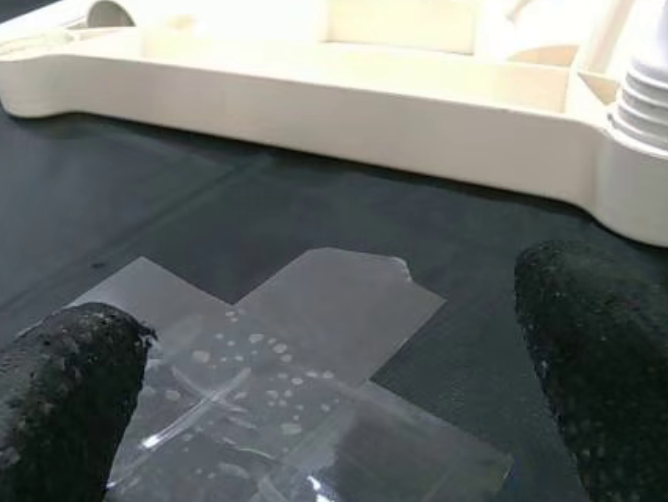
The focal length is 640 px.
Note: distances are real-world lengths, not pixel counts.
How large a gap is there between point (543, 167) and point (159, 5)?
0.879 feet

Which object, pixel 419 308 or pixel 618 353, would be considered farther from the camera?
pixel 419 308

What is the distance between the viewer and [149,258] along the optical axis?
0.795ft

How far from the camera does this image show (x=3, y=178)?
0.307 m

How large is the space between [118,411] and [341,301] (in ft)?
0.432

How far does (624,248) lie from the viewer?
0.231 meters

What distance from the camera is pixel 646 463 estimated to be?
0.070 metres

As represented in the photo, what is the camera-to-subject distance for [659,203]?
22.2cm

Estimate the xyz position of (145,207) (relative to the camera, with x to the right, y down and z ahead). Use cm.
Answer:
(-8.5, -2.0, 27.5)

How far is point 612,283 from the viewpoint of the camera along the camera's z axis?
8.2 centimetres

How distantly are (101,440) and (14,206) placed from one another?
9.41 inches

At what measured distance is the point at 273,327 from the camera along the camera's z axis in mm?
206

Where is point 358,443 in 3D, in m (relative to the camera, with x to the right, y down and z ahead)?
(0.006, 0.050, 0.166)

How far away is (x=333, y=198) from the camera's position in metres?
0.274

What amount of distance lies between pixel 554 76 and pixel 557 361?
21.4 centimetres

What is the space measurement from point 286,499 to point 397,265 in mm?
101

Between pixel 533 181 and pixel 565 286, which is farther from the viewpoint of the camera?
pixel 533 181

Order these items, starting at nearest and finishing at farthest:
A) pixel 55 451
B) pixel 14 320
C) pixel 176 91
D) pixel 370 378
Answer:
pixel 55 451, pixel 370 378, pixel 14 320, pixel 176 91

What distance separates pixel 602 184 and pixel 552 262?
0.531 ft

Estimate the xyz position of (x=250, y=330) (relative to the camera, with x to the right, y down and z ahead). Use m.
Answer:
(-0.028, 0.026, 0.205)

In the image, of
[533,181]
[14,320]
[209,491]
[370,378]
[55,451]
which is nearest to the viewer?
[55,451]

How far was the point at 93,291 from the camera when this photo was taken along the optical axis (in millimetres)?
227

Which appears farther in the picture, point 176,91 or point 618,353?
point 176,91
